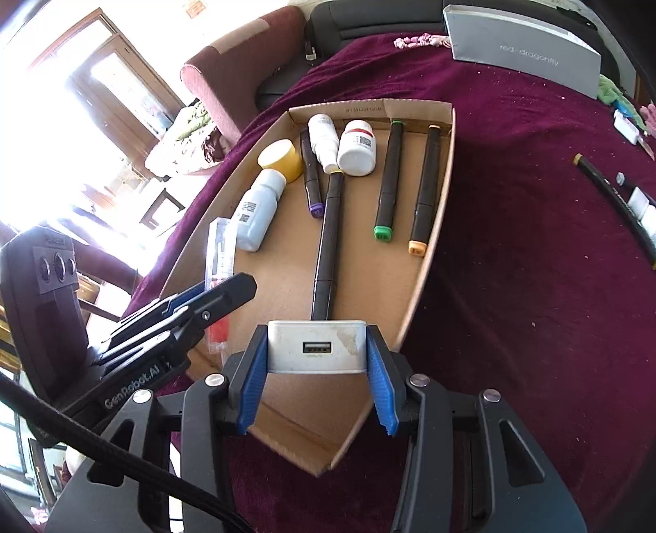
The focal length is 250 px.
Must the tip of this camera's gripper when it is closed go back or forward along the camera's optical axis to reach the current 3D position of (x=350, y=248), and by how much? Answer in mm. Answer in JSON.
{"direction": "forward", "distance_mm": 56}

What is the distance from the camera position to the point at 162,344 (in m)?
0.086

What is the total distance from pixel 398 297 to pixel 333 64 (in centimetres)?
45.2

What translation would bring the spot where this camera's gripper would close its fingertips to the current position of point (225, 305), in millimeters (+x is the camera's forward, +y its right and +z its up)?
(0, -50, 17)

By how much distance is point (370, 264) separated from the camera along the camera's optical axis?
175mm

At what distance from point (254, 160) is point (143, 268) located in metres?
0.864

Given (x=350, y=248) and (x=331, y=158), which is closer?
(x=350, y=248)

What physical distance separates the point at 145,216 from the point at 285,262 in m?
1.305

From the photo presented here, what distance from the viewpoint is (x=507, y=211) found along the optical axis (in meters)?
0.150

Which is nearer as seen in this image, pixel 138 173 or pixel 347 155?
pixel 347 155

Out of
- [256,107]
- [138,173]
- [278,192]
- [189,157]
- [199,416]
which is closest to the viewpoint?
[199,416]

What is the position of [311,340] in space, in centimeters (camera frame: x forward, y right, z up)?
(10.3, -0.2, -3.0)

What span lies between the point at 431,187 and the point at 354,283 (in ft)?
0.309

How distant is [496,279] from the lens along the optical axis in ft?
0.448

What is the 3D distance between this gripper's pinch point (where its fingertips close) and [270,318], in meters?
0.067

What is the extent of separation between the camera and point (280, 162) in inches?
8.76

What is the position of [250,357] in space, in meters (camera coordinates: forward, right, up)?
(0.087, -0.024, -0.032)

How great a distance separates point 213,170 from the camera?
158.7 cm

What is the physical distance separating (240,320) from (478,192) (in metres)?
0.220

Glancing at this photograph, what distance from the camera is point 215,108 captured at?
3.318 feet

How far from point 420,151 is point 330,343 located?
0.638ft

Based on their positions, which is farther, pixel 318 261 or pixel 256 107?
pixel 256 107

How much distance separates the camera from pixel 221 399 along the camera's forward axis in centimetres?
6.8

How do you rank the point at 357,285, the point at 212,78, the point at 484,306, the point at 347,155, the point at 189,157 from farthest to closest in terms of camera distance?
the point at 189,157, the point at 212,78, the point at 347,155, the point at 357,285, the point at 484,306

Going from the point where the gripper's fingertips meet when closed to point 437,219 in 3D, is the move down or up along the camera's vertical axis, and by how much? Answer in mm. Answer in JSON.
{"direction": "up", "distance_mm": 66}

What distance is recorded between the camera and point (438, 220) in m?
0.134

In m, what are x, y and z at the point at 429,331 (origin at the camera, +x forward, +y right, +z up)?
(0.142, 0.071, -0.038)
